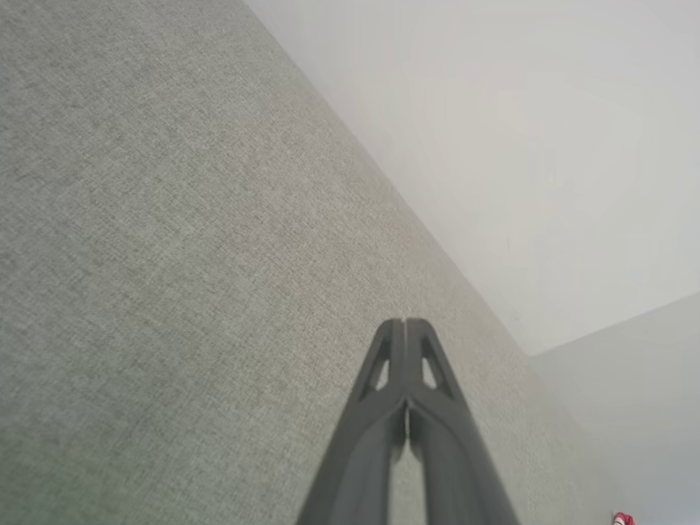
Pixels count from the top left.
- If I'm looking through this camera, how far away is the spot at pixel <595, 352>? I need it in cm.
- 76.3 cm.
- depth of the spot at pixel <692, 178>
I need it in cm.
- 52.7 cm.
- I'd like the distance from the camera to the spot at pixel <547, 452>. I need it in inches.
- 15.2 in.
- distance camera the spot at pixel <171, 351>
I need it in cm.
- 17.2 cm.
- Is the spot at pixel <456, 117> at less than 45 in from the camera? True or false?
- True.
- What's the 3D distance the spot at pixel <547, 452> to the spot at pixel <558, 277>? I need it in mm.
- 372 mm.
